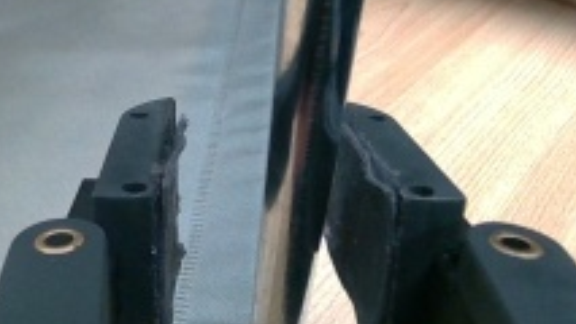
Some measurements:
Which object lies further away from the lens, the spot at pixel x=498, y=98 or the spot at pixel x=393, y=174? The spot at pixel x=498, y=98
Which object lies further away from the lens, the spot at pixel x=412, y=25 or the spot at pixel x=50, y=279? The spot at pixel x=412, y=25
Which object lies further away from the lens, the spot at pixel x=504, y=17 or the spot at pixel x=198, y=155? The spot at pixel x=504, y=17
